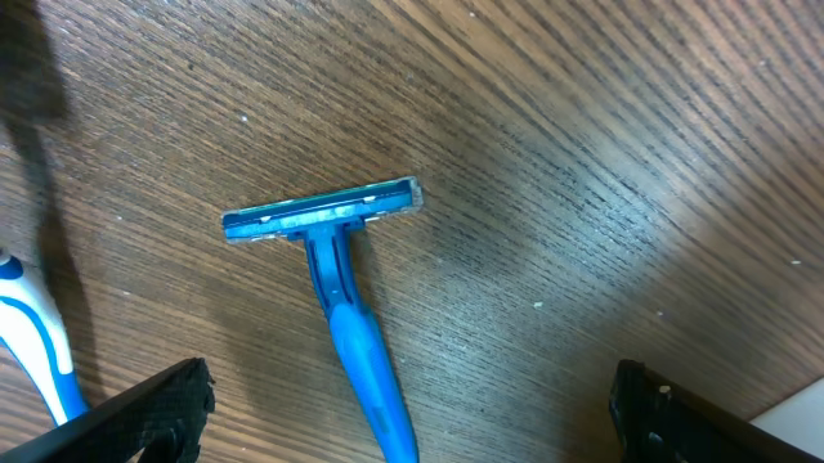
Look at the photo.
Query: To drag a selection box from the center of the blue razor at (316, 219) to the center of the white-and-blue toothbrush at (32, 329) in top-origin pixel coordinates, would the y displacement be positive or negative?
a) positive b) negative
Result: a
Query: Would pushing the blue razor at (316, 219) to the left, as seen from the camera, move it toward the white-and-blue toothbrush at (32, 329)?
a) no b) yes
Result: b
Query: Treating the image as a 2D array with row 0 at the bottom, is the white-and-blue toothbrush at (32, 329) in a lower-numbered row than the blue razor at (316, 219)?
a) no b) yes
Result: b
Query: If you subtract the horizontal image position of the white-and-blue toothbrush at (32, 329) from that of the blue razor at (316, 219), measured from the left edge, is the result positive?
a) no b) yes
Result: b
